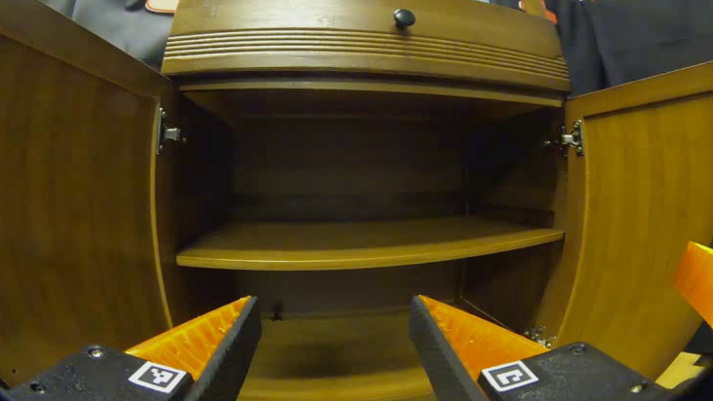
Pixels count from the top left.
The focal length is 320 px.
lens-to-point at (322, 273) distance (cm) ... 70.5
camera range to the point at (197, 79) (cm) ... 27.8
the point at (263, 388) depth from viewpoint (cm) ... 42.5
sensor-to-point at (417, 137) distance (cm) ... 66.3
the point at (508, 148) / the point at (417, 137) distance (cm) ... 20.8
